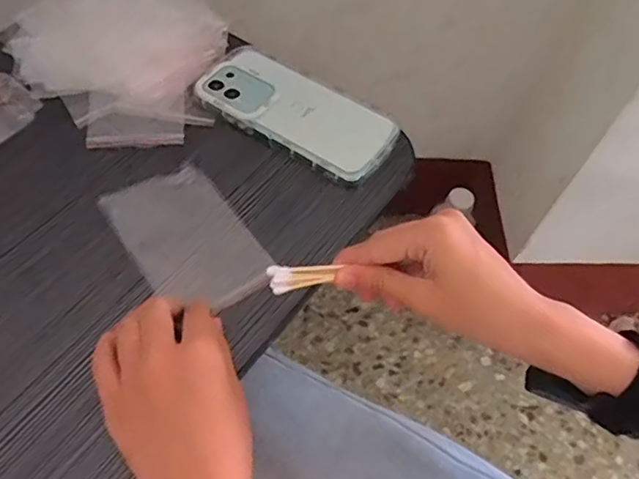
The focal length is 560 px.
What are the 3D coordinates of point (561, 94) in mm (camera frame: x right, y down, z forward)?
(286, -172, 662)

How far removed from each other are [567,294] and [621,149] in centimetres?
40.8

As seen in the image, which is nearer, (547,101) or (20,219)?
(20,219)

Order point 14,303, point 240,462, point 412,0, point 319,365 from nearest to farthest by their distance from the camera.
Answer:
point 240,462 < point 14,303 < point 412,0 < point 319,365

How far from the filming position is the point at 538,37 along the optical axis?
0.65 metres

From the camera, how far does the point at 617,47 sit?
21.56 inches

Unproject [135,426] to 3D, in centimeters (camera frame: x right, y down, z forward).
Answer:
(-9.5, 9.7, 29.1)

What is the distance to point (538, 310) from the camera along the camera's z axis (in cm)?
31.2

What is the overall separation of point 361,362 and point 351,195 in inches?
19.56

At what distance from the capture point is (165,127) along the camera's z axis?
1.482 feet

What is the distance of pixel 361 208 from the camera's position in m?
0.44

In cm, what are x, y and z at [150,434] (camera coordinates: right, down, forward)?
(-8.6, 9.9, 28.5)

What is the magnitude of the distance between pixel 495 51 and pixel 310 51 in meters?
0.23

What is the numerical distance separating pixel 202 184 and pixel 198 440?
0.21m

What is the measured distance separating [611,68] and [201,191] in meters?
0.43

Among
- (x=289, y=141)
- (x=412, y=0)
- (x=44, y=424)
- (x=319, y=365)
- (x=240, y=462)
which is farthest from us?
(x=319, y=365)

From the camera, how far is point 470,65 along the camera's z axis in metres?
0.73

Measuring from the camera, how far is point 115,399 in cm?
30.3

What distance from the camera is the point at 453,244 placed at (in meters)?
0.31

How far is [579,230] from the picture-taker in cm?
73.7

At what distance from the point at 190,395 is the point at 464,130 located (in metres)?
0.65

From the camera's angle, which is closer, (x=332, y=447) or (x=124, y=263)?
(x=332, y=447)

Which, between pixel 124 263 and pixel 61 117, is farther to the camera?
pixel 61 117
